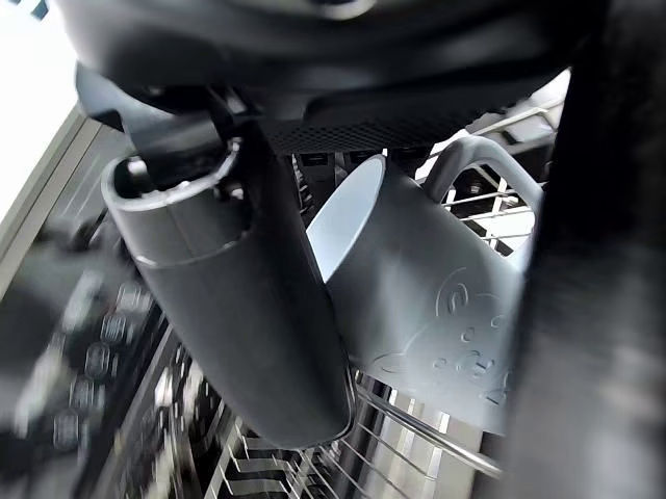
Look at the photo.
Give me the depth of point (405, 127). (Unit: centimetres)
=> I'd estimate 6.7 cm.
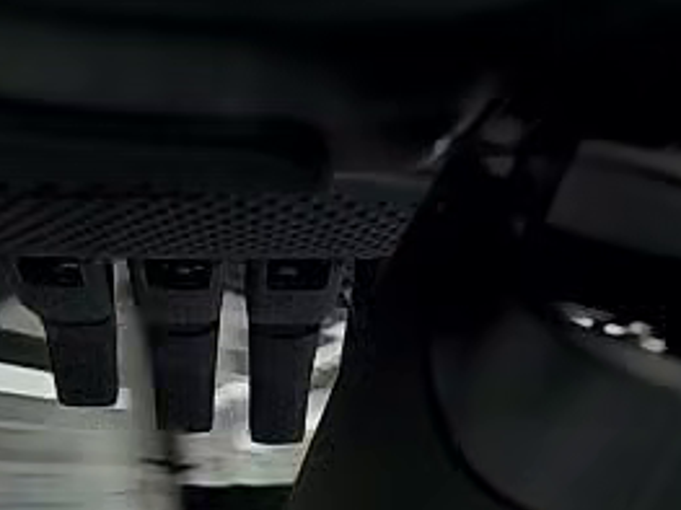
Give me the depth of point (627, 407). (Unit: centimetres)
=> I'd estimate 5.0 cm.
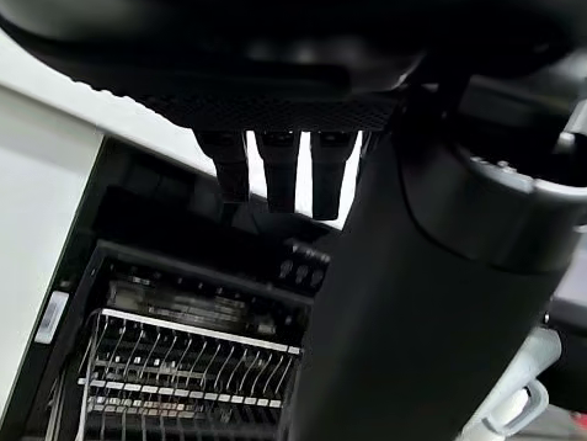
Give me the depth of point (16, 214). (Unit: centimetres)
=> I'd estimate 35.3 cm.
